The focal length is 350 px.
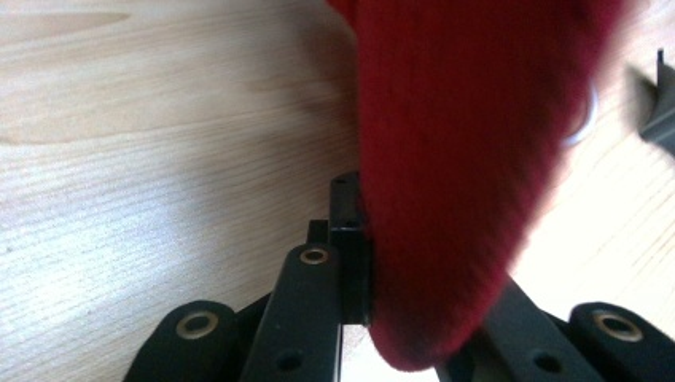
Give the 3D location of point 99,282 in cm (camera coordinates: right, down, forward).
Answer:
(-7.6, 2.9, 10.9)

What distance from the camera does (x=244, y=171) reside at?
0.139 meters

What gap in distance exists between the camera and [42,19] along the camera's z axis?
141 millimetres

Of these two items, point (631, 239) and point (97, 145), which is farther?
point (631, 239)

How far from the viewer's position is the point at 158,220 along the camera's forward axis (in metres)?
0.122

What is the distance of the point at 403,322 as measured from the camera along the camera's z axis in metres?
0.076

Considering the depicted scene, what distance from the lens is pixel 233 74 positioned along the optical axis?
0.517 feet

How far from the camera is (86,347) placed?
3.97 inches

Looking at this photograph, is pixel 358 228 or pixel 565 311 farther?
pixel 565 311

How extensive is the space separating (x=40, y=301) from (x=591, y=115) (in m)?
0.296

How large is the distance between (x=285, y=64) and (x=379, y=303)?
0.129m

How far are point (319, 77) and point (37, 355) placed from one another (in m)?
0.148

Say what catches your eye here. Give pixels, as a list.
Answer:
- red fabric (444,174)

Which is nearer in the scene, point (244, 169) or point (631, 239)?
point (244, 169)

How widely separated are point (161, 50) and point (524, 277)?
0.632ft

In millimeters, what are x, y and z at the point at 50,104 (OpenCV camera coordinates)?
(-107, -33, 128)

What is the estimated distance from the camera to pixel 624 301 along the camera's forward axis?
0.553ft

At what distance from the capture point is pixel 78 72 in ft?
0.447
